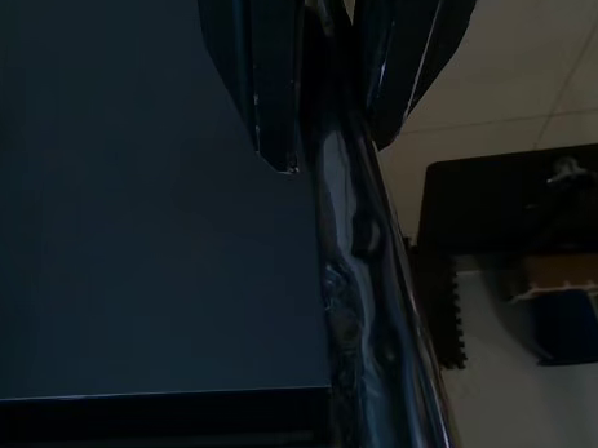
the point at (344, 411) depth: 7.1 centimetres.
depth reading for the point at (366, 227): 7.5 centimetres.
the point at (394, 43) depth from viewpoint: 7.5 centimetres.
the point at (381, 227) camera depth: 7.6 centimetres.
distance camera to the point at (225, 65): 8.1 centimetres.
